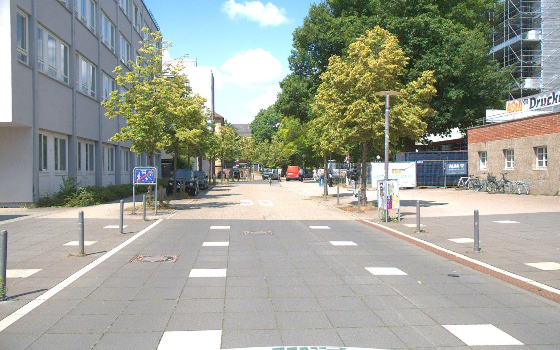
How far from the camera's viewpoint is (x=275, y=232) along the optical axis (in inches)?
480

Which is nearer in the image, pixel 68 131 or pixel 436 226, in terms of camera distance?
pixel 436 226

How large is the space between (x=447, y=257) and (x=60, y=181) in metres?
19.4

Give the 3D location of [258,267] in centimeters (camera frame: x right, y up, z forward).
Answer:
(-43, -149, 772)

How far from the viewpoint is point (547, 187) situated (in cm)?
2462

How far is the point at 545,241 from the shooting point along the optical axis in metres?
10.2

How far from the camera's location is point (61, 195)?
19.8m

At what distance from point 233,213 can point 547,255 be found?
10799 mm

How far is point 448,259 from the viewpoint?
339 inches

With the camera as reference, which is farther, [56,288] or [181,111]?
[181,111]

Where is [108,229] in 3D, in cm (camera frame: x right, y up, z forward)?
(-455, -141, 1214)

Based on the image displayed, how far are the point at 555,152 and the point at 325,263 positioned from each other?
68.1 ft

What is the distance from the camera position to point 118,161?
32.9 meters

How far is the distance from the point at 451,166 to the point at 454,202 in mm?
14806

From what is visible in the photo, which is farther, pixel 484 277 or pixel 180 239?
pixel 180 239

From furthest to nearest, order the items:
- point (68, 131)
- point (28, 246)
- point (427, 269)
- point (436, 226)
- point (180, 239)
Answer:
point (68, 131) → point (436, 226) → point (180, 239) → point (28, 246) → point (427, 269)

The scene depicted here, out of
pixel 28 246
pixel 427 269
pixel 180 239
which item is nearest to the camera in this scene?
pixel 427 269

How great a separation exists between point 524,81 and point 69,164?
1668 inches

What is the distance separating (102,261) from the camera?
312 inches

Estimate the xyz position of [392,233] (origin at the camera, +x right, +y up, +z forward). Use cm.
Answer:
(280, -151, 1223)

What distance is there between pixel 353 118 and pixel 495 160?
612 inches

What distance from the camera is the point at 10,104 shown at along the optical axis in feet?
56.6

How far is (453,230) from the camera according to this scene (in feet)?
40.3
